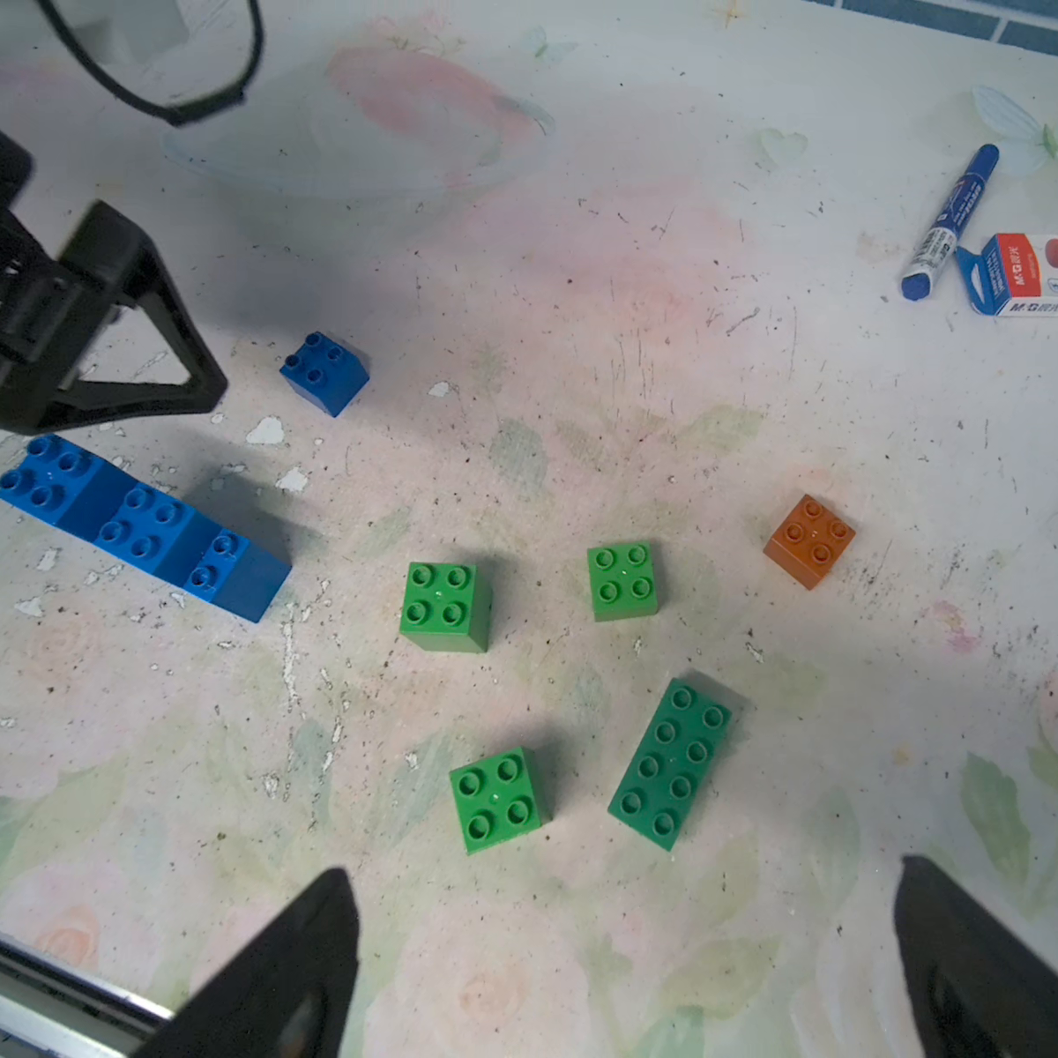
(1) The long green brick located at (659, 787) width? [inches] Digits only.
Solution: 1.2
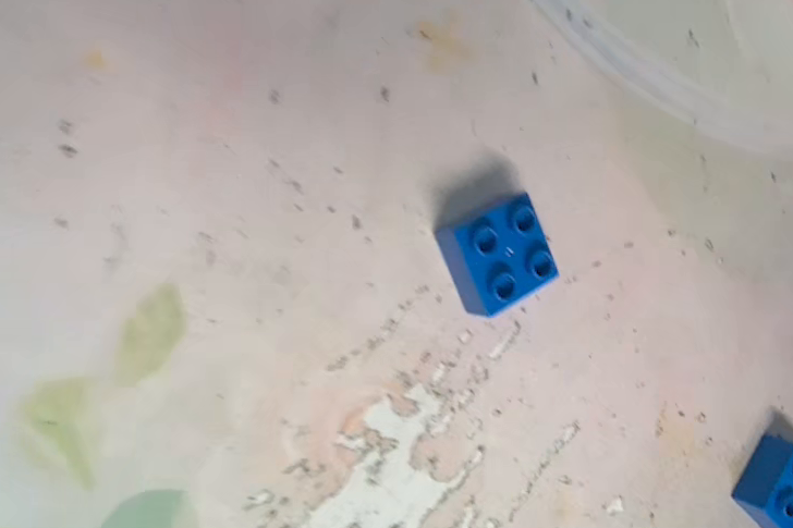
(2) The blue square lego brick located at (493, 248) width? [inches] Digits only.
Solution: 1.4
